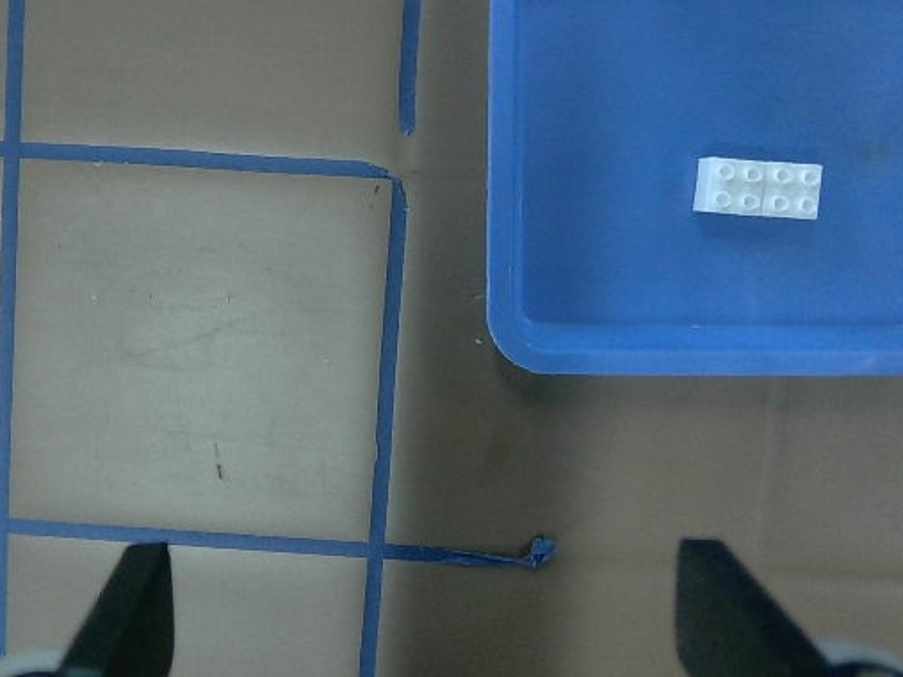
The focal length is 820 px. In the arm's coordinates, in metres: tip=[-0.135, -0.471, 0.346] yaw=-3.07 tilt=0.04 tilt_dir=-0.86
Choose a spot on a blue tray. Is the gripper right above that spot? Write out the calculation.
Blue tray: pixel (667, 36)
Spot straight below the gripper: (398, 303)
Gap right in the image ≈ 0.162 m
Gap up in the image ≈ 0.160 m
Image right, in the arm's axes = (cos(yaw), sin(yaw)) = (cos(-3.07), sin(-3.07)) = (-0.997, -0.072)
Image up, in the arm's axes = (-sin(yaw), cos(yaw)) = (0.072, -0.997)
Move = gap right · image right + gap up · image up = 0.162 · (-0.997, -0.072) + 0.160 · (0.072, -0.997) = (-0.150, -0.171) m
Goal = tip + move = (-0.135, -0.471) + (-0.150, -0.171) = (-0.285, -0.642) m
Distance to move = √((-0.150)² + (-0.171)²) = 0.227 m
Lined up (within 0.02 m)? 0.227 ≥ 0.02, so no
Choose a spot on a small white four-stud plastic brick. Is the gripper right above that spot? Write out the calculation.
Small white four-stud plastic brick: pixel (745, 187)
Spot straight below the gripper: (398, 303)
Gap right in the image ≈ 0.203 m
Gap up in the image ≈ 0.070 m
Image right, in the arm's axes = (cos(yaw), sin(yaw)) = (cos(-3.07), sin(-3.07)) = (-0.997, -0.072)
Image up, in the arm's axes = (-sin(yaw), cos(yaw)) = (0.072, -0.997)
Move = gap right · image right + gap up · image up = 0.203 · (-0.997, -0.072) + 0.070 · (0.072, -0.997) = (-0.197, -0.084) m
Goal = tip + move = (-0.135, -0.471) + (-0.197, -0.084) = (-0.332, -0.555) m
Distance to move = √((-0.197)² + (-0.084)²) = 0.214 m
Lined up (within 0.02 m)? 0.214 ≥ 0.02, so no
